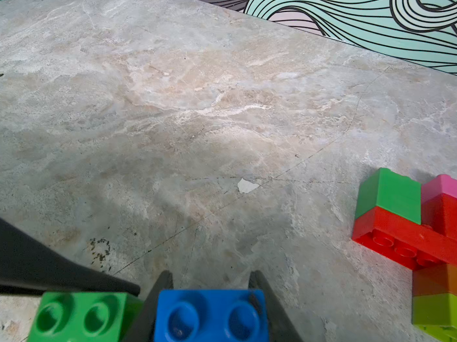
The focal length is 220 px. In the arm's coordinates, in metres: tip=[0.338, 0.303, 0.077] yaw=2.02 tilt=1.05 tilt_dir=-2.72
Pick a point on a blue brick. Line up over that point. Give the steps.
Blue brick: at (211, 324)
Going straight down, the gripper lands at: (202, 296)
Gap right in the image ≈ -0.002 m
Gap up in the image ≈ -0.013 m
Image right, in the arm's axes = (cos(yaw), sin(yaw)) = (cos(2.02), sin(2.02)) = (-0.434, 0.901)
Image up, in the arm's axes = (-sin(yaw), cos(yaw)) = (-0.901, -0.434)
Move = gap right × image right + gap up × image up = -0.002 × (-0.434, 0.901) + (-0.013) × (-0.901, -0.434) = (0.013, 0.004) m
Goal = tip + move = (0.338, 0.303) + (0.013, 0.004) = (0.351, 0.307) m
Length of the move = √(0.013² + 0.004²) = 0.014 m
Lined up before moving (within 0.02 m)? 0.014 < 0.02, so yes
